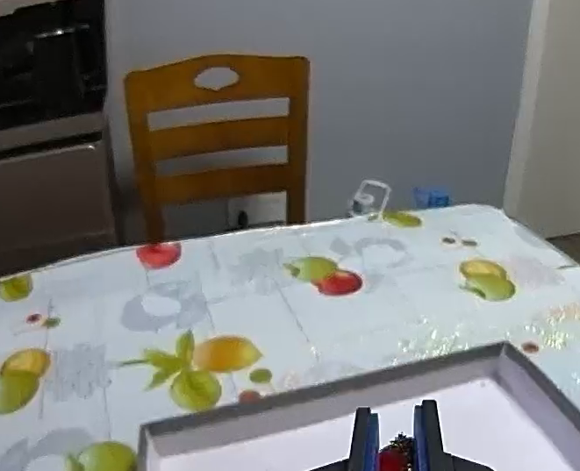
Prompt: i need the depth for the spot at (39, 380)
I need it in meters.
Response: 0.436

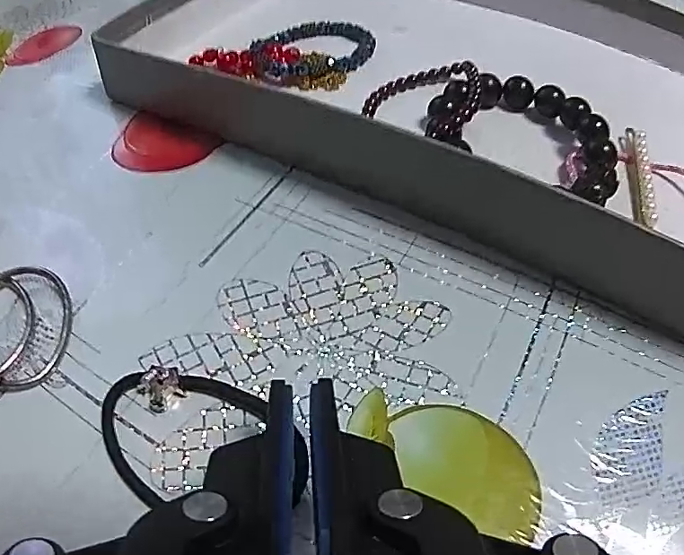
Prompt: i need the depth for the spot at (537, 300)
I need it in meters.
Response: 0.169

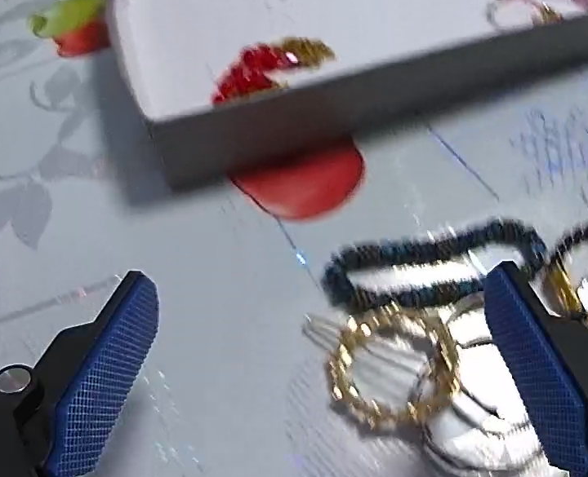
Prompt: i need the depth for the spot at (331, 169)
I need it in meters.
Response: 0.200

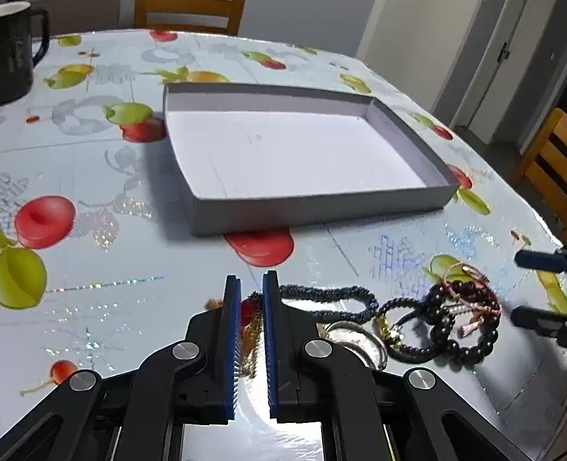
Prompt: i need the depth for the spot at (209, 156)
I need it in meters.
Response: 0.304

